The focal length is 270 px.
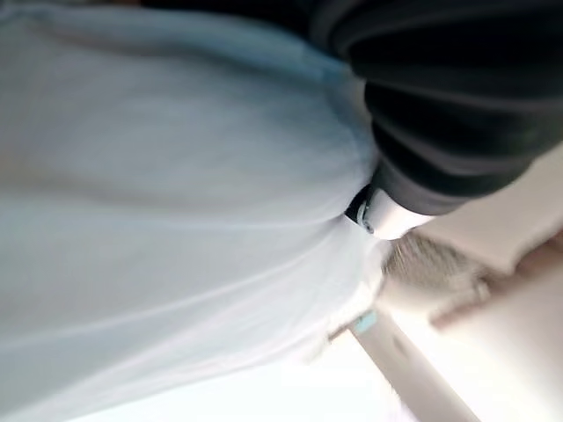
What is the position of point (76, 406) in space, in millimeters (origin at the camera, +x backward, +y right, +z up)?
(-182, -141, -120)

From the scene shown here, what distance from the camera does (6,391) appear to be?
12.9 cm

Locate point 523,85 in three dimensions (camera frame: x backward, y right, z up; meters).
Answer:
(-0.093, 0.080, 0.048)

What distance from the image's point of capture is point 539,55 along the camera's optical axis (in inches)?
3.21

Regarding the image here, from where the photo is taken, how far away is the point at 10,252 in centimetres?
10.9

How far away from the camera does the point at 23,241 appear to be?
0.356 feet

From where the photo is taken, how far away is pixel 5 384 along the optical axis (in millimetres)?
131

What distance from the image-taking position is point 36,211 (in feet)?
0.353

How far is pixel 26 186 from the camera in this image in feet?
0.412

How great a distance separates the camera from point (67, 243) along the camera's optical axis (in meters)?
0.119

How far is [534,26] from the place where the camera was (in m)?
0.068
